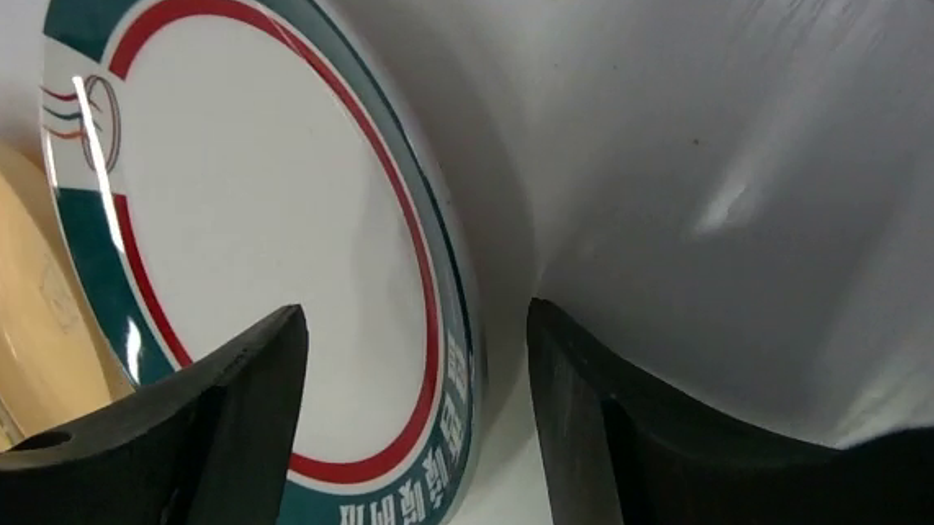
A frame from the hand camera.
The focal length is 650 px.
For the shortest reach from an image edge to the cream plate seen at <242, 170>, should the arm enter from the right or left edge?
Left

In a right-to-left scan of the image, is the tan plate seen at <46, 357> met after or before the midpoint?
After

